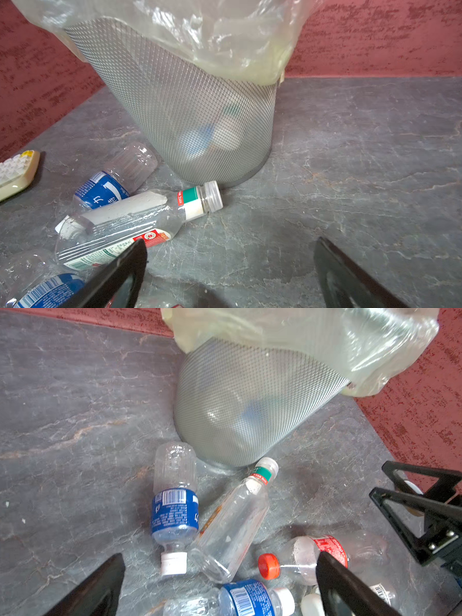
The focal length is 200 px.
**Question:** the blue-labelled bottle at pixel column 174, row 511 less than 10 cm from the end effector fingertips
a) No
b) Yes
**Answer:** a

